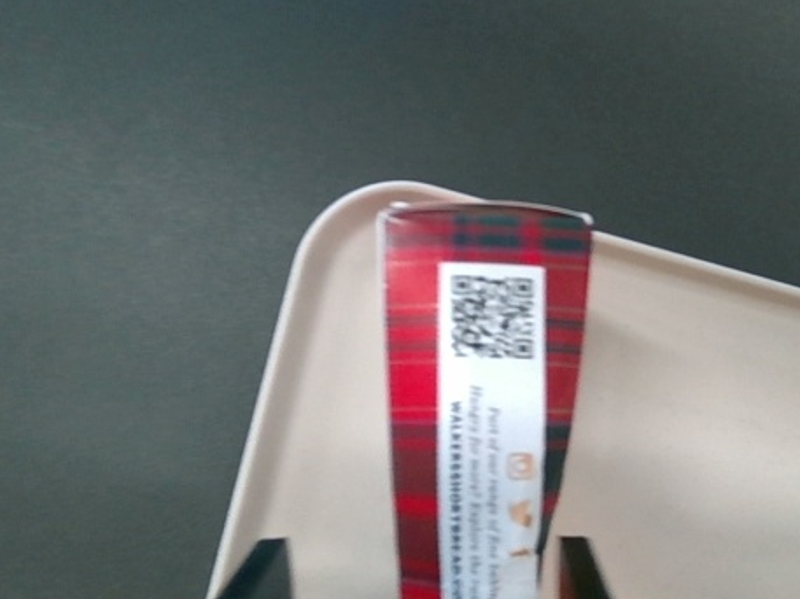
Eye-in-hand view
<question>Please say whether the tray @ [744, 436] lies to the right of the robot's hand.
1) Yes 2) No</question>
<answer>1</answer>
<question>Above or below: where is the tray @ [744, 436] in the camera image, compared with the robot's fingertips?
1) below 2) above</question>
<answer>2</answer>
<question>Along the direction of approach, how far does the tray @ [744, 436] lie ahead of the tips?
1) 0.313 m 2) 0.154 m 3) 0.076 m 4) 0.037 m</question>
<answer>3</answer>
